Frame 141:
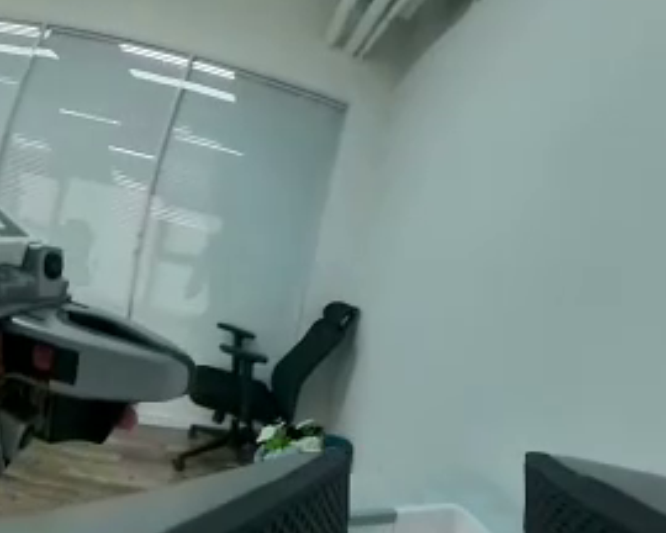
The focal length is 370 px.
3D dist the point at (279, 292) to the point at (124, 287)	3.2ft.
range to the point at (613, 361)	1.9ft.
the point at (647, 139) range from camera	1.8ft.
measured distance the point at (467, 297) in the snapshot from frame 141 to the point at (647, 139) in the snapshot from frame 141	2.3ft.
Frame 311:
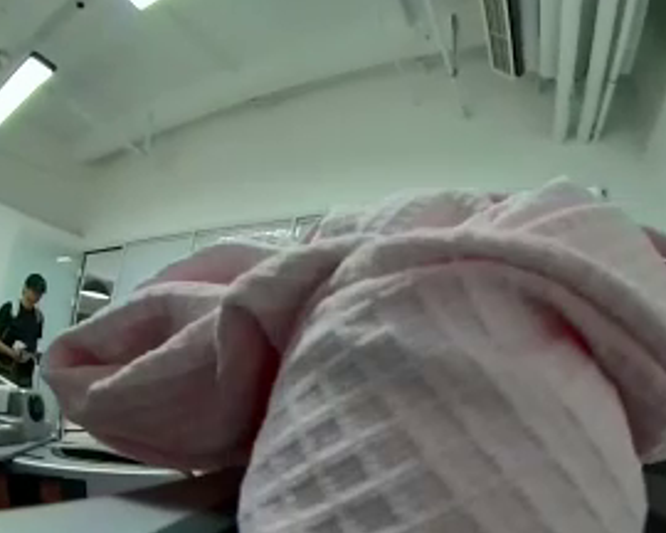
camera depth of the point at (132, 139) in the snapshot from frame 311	11.7ft.
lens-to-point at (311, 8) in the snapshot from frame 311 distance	7.3ft.
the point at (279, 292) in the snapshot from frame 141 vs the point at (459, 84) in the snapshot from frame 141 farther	The point at (279, 292) in the snapshot from frame 141.
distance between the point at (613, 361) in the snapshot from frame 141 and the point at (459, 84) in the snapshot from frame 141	4.3ft.
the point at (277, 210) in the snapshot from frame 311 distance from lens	9.8ft.
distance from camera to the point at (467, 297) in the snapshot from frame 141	3.7ft.
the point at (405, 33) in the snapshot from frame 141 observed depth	8.0ft.
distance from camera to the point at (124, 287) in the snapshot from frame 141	7.5ft.
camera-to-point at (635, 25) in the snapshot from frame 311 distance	3.9ft.
